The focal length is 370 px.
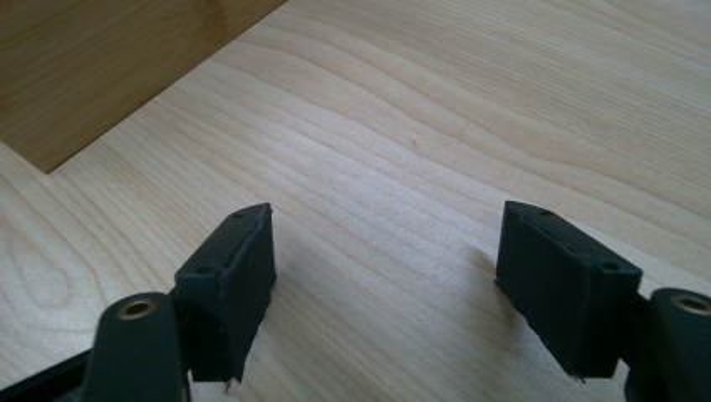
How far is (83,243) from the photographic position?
0.110m

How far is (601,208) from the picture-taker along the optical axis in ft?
0.380

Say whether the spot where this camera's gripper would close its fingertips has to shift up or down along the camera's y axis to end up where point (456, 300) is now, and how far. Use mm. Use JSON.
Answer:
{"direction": "down", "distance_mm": 21}

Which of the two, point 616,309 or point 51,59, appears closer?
point 616,309

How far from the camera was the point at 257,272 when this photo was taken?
77 mm

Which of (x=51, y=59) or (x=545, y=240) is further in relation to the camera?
(x=51, y=59)

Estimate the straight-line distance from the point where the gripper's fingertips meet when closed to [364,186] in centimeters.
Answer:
1.5

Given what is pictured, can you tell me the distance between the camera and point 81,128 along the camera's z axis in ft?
0.409

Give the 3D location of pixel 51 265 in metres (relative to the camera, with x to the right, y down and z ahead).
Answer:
(-0.090, 0.019, 0.107)

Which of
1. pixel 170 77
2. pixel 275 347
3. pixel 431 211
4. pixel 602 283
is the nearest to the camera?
pixel 602 283

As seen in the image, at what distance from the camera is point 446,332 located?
0.318 ft

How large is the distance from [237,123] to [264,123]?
0.40 inches

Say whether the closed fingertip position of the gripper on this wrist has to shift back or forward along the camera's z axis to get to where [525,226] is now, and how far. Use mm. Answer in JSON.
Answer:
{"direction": "back", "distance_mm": 34}

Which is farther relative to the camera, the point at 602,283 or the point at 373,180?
the point at 373,180

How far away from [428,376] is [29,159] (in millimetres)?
138

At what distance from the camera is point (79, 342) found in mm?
96

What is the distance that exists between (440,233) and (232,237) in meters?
0.064

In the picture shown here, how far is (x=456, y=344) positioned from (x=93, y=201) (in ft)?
0.395

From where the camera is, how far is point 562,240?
7.0 centimetres

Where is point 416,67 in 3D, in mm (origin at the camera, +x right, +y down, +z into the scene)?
(26, -55, 150)

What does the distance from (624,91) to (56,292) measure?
20.7cm

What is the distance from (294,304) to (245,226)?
3.5cm

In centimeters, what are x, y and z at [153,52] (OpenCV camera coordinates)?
(-7.4, -5.4, 13.3)

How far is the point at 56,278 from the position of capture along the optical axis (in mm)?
105

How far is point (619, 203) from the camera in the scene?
117mm

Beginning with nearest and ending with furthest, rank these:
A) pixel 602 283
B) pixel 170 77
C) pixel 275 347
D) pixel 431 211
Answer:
1. pixel 602 283
2. pixel 275 347
3. pixel 431 211
4. pixel 170 77

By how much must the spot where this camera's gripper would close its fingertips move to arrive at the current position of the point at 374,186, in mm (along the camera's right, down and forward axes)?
(-2, -11, 8)
